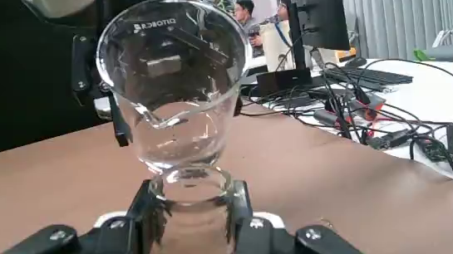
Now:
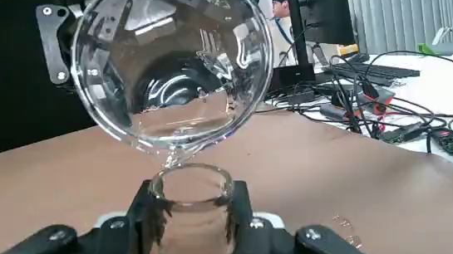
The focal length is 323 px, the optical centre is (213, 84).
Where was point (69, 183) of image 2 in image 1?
[72, 182]
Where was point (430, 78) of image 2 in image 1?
[422, 85]
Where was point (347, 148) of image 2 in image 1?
[338, 152]
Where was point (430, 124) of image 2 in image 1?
[417, 130]
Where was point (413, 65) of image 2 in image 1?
[407, 71]
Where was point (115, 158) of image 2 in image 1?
[116, 158]
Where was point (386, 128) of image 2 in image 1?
[375, 134]
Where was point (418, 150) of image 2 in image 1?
[402, 157]
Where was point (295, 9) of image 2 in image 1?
[293, 14]
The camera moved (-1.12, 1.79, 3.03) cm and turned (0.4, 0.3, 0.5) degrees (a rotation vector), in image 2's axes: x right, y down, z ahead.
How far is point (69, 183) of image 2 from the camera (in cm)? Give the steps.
Match in image 1: (72, 182)
Lens distortion: small
Corrected for the turn = (72, 182) rotated by (-0.4, -0.3, -0.5) degrees = (71, 186)
Disparity in y = 186 - 183 = 3 px, too small to triangulate
Depth ≈ 75.1 cm
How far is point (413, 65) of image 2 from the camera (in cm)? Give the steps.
Match in image 1: (407, 71)
Lens distortion: small
Corrected for the turn = (407, 71) rotated by (-0.4, -0.3, -0.5) degrees = (405, 72)
Disparity in x = 405 - 413 = -8 px, too small to triangulate
Depth ≈ 107.3 cm
